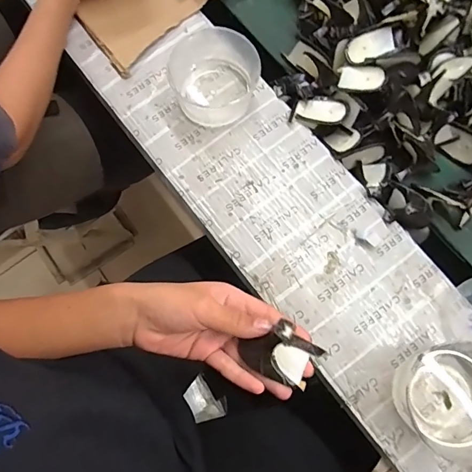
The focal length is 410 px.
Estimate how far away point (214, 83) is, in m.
0.523
